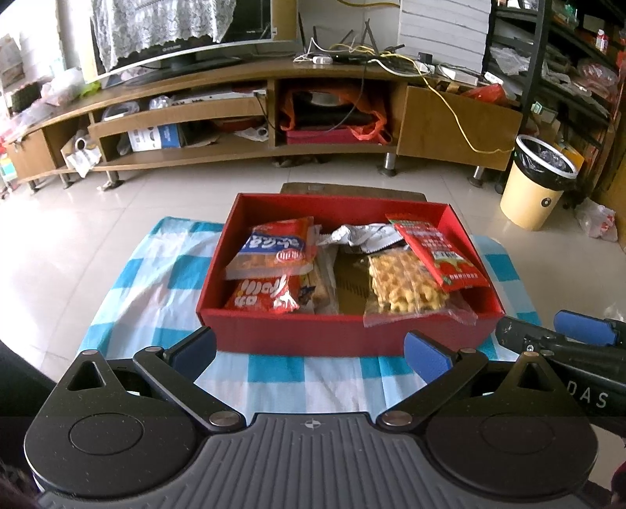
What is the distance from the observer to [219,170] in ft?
3.35

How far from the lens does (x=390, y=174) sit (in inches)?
39.42

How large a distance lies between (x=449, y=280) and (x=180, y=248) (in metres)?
0.34

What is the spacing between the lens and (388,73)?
2.312 feet

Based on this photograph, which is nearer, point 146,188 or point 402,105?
point 402,105

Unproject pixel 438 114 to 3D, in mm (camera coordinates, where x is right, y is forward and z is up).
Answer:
(376, 739, 453)

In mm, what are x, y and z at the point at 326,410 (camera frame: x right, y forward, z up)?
(13, 243, -132)

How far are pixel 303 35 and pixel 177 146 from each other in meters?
0.61

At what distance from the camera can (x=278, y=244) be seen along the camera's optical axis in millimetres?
284

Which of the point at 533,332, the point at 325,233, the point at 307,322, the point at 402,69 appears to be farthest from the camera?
the point at 402,69

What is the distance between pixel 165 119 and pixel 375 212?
30.91 inches

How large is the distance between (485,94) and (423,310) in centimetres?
82.8

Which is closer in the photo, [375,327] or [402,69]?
[375,327]

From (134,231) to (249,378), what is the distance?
772 mm

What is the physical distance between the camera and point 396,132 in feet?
2.79

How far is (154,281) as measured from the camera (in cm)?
32.9

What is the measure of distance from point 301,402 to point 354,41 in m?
1.19

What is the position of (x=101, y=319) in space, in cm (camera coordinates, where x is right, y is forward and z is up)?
(-25.8, 28.6, -6.7)

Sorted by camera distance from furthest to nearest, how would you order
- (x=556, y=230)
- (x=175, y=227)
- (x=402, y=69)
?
(x=556, y=230) > (x=402, y=69) > (x=175, y=227)

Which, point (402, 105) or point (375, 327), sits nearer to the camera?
point (375, 327)

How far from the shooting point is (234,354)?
0.28 m

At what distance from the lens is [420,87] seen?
69.2 cm

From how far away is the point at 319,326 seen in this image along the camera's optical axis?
0.24 m
